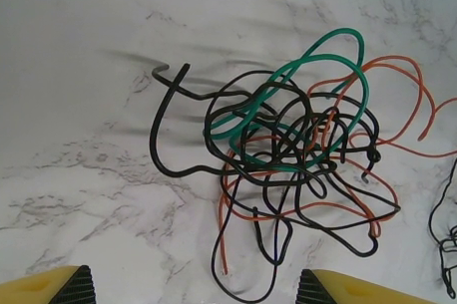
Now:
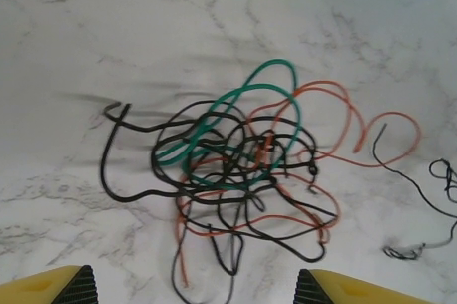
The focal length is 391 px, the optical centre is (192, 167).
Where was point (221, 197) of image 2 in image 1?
[268, 179]
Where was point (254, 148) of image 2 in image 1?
[306, 127]
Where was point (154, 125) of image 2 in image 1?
[206, 93]
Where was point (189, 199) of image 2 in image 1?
[236, 179]
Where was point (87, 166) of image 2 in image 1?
[129, 135]
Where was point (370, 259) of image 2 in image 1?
[413, 256]
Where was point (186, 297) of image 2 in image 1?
[224, 284]
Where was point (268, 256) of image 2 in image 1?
[311, 246]
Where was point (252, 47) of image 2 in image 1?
[311, 15]
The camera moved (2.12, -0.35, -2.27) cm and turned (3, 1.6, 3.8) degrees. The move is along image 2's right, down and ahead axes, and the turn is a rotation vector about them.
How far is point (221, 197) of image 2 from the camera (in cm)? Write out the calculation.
In image 1: (268, 179)
Lens distortion: small
Without the rotation = (268, 179) rotated by (-3, -1.6, -3.8) degrees = (258, 195)
Disparity in x = 258 - 221 = 37 px
Pixels from centre = 258 - 192 = 66 px
Depth = (focal length · move right - pixels from centre · move ahead) / disparity = (391 · 2.12 - 66 · (-2.27)) / 37 = (828.92 - (-149.82)) / 37 = 978.74 / 37 = 26.5 cm
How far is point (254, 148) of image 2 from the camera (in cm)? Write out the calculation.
In image 1: (306, 127)
Lens distortion: small
Without the rotation = (306, 127) rotated by (-3, -1.6, -3.8) degrees = (292, 141)
Disparity in x = 292 - 254 = 38 px
Pixels from centre = 292 - 192 = 100 px
Depth = (focal length · move right - pixels from centre · move ahead) / disparity = (391 · 2.12 - 100 · (-2.27)) / 38 = (828.92 - (-227)) / 38 = 1055.92 / 38 = 27.8 cm
